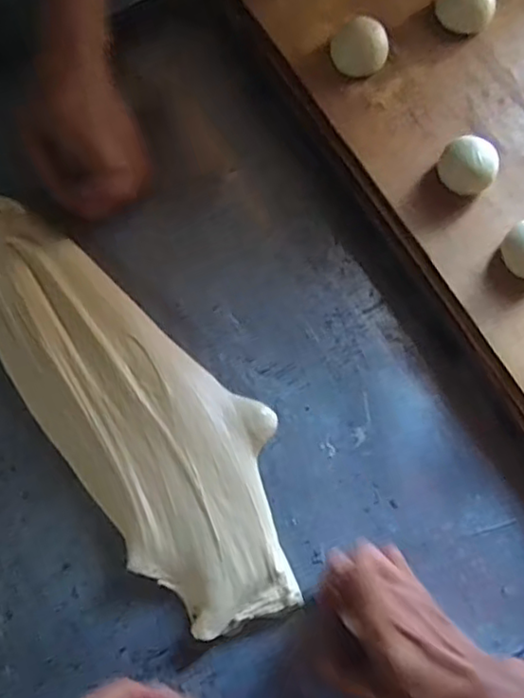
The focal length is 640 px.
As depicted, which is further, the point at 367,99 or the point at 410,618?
the point at 367,99

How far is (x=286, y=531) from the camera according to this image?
0.471 meters

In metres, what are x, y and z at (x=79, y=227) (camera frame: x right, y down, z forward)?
(-0.150, -0.098, 0.531)

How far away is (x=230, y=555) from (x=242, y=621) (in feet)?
0.155

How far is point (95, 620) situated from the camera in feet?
1.464

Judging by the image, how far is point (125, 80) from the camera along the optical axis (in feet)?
2.017

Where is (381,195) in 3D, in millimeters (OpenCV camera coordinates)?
(93, -119, 507)

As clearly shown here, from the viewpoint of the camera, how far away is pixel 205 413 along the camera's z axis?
469 millimetres

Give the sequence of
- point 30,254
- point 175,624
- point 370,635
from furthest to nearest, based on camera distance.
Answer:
point 30,254 > point 175,624 > point 370,635

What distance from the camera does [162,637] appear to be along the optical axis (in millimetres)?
445

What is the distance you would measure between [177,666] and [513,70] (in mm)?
534

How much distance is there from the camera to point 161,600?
45.1 cm

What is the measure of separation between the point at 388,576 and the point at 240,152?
41.4cm

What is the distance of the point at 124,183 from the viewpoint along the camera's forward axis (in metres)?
0.511

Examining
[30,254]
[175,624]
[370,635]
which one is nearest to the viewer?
[370,635]

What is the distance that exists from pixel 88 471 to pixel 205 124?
354 mm

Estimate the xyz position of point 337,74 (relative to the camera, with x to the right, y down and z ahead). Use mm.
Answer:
(61, -221, 530)

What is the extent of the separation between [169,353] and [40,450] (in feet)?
0.394

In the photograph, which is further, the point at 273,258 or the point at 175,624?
the point at 273,258

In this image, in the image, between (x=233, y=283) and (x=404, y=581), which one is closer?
(x=404, y=581)

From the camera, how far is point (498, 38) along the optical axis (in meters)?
0.551

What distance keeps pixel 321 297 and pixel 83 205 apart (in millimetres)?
200

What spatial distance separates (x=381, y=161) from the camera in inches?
19.98
